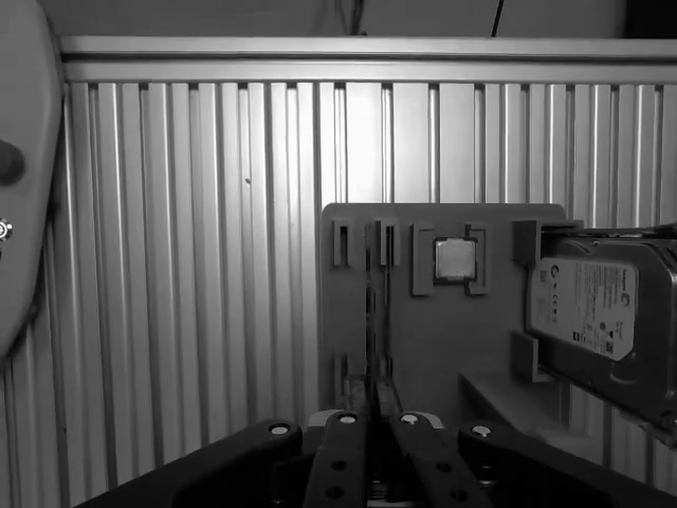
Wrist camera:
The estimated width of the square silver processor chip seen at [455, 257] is 3cm.
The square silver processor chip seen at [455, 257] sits 33cm from the camera.
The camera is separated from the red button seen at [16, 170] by 29cm.
